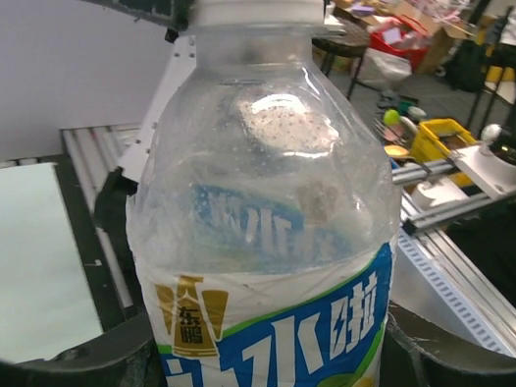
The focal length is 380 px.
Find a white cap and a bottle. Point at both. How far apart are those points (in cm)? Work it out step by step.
White cap: pixel (220, 19), depth ~ 8.0 cm
Bottle: pixel (264, 210), depth ~ 7.9 cm
Difference across the image ~ 4.1 cm
Depth difference = 8.0 - 7.9 = 0.1 cm
Total distance = sqrt(difference across the image**2 + depth difference**2) = sqrt(4.1**2 + 0.1**2) = 4.1 cm
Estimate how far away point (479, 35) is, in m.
3.316
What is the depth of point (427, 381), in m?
0.071
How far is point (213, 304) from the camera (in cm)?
7.8
